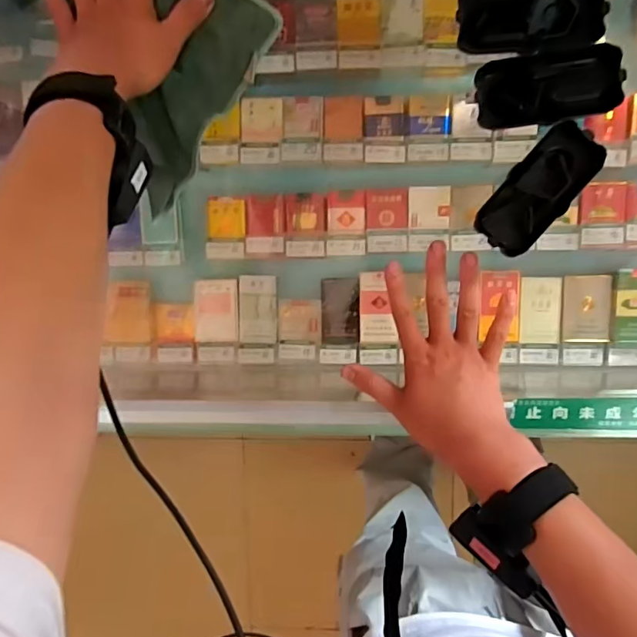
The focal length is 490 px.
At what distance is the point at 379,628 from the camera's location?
505mm

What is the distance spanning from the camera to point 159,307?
0.736 m

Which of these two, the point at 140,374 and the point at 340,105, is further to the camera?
the point at 140,374

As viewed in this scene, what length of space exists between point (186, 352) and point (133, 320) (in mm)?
92

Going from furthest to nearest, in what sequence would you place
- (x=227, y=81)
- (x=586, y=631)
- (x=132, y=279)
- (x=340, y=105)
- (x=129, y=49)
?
(x=132, y=279) > (x=340, y=105) > (x=227, y=81) > (x=129, y=49) > (x=586, y=631)

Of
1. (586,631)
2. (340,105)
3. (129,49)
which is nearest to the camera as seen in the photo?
(586,631)

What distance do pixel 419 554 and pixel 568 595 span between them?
38.1 cm

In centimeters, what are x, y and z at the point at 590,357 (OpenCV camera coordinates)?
(38.6, 5.6, 68.1)

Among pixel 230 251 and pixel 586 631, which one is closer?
pixel 586 631

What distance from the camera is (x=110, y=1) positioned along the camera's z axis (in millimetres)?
419

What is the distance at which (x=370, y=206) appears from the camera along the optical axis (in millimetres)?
673

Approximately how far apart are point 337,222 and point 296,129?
137 millimetres

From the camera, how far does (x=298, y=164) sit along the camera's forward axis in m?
0.675

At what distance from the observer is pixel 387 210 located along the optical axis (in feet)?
2.205

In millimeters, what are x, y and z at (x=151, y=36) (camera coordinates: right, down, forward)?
(-128, -216, 385)

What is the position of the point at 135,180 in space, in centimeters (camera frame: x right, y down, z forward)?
(-14.1, -10.6, 38.5)

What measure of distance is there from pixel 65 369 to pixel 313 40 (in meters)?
0.580

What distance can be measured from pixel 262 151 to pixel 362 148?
0.447 feet

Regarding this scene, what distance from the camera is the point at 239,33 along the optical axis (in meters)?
0.423

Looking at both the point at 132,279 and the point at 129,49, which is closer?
the point at 129,49

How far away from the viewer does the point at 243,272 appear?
28.05 inches

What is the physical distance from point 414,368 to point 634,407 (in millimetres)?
207

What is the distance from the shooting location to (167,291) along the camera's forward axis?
2.401 feet
